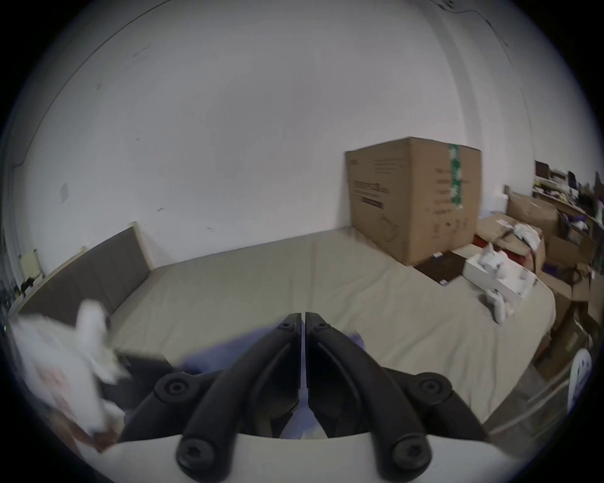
Determine whether point (425, 119) is located at a distance greater than 170 centimetres from the camera. No.
How far is point (189, 221) from where the picture was taken? ~102 centimetres.
camera distance: point (344, 330) less than point (304, 301)? Yes.
ok so point (426, 166) and point (324, 177), which one is further away from the camera in this shot Point (324, 177).
What distance is there between point (344, 330) and point (418, 149)? ~63 centimetres.
Estimate depth: point (418, 149). ~48 centimetres.
Tell me the distance between point (324, 177) and point (304, 301). ~80 centimetres.
